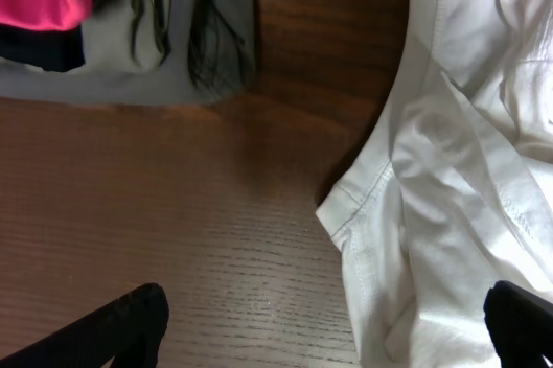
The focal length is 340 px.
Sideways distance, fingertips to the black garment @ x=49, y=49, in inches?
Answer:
4.3 inches left, more or less.
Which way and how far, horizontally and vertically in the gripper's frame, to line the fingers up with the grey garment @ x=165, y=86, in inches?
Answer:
It's 3.1 inches left and 1.6 inches up in the gripper's frame.
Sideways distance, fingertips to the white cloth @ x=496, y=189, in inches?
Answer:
2.9 inches right, more or less.
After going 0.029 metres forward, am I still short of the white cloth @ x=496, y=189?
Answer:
Yes
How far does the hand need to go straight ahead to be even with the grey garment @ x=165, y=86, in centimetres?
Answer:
Estimated 9.7 centimetres.
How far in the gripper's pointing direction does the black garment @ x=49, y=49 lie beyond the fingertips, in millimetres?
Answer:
About 70 millimetres along the axis.
